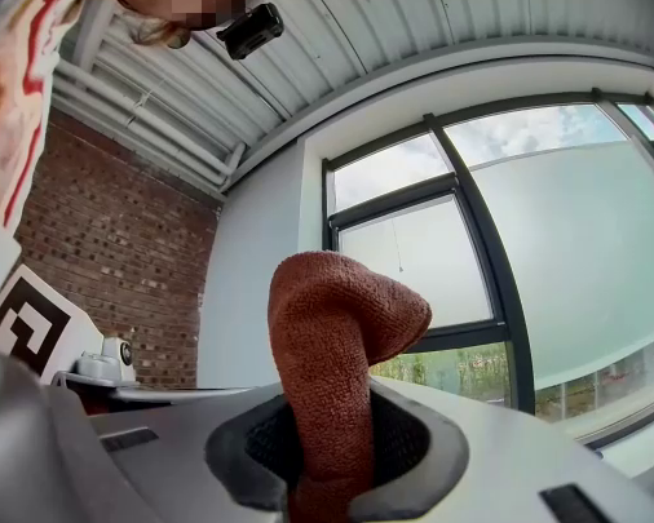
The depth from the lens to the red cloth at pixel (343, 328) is 7.6 centimeters.
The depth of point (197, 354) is 150.2 centimeters.
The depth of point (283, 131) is 178.4 centimeters.
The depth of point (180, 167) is 178.3 centimeters.
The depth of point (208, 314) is 157.4 centimeters.
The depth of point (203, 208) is 206.3 centimeters.
